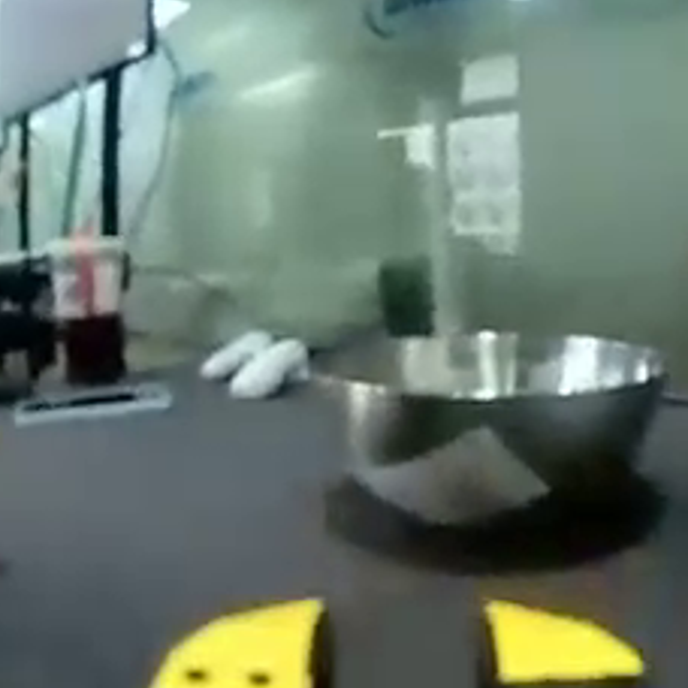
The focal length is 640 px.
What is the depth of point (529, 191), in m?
0.778
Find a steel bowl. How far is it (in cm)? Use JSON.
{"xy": [481, 423], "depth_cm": 25.9}
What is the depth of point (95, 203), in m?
1.001
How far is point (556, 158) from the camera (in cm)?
74.3
